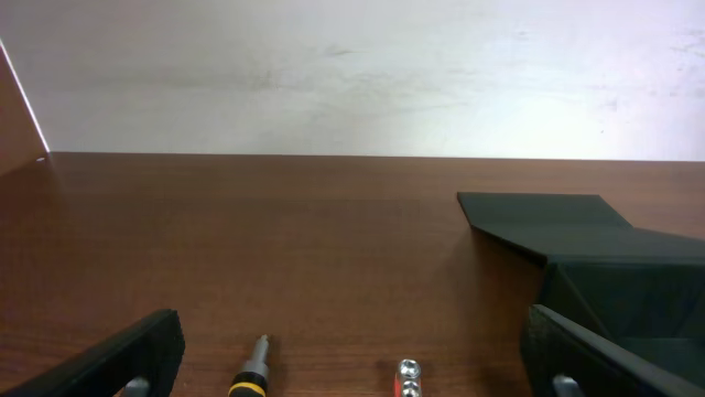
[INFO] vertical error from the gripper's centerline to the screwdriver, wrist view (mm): 142 down
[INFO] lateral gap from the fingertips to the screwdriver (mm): 70 to the left
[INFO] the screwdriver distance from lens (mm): 239
